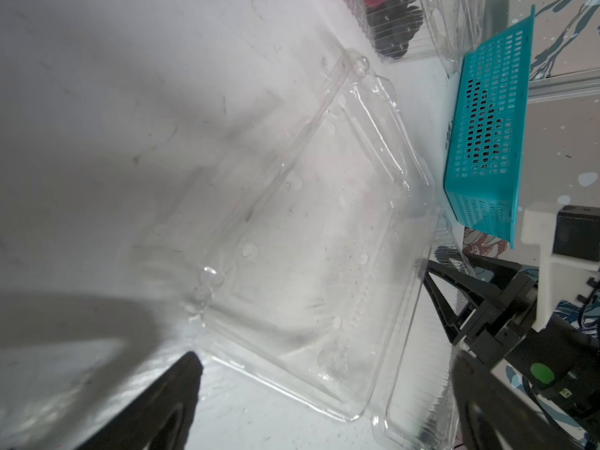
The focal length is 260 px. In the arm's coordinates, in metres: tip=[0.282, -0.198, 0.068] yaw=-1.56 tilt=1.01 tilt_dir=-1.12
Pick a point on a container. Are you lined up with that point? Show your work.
Container: at (416, 25)
Where the gripper would land, going straight down: (233, 320)
Gap right in the picture ≈ 0.131 m
Gap up in the picture ≈ 0.171 m
Picture right, in the arm's axes = (cos(yaw), sin(yaw)) = (cos(-1.56), sin(-1.56)) = (0.011, -1.000)
Picture up, in the arm's axes = (-sin(yaw), cos(yaw)) = (1.000, 0.011)
Move = gap right * picture right + gap up * picture up = 0.131 * (0.011, -1.000) + 0.171 * (1.000, 0.011) = (0.172, -0.129) m
Target = tip + move = (0.282, -0.198) + (0.172, -0.129) = (0.454, -0.327) m
Length of the move = sqrt(0.172^2 + (-0.129)^2) = 0.215 m
Lined up (within 0.02 m)? 0.215 >= 0.02, so no
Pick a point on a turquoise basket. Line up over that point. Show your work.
Turquoise basket: at (485, 151)
Where the gripper would land, going straight down: (233, 320)
Gap right in the picture ≈ 0.415 m
Gap up in the picture ≈ 0.113 m
Picture right, in the arm's axes = (cos(yaw), sin(yaw)) = (cos(-1.56), sin(-1.56)) = (0.011, -1.000)
Picture up, in the arm's axes = (-sin(yaw), cos(yaw)) = (1.000, 0.011)
Move = gap right * picture right + gap up * picture up = 0.415 * (0.011, -1.000) + 0.113 * (1.000, 0.011) = (0.118, -0.414) m
Target = tip + move = (0.282, -0.198) + (0.118, -0.414) = (0.400, -0.612) m
Length of the move = sqrt(0.118^2 + (-0.414)^2) = 0.430 m
Lined up already (within 0.02 m)? 0.430 >= 0.02, so no
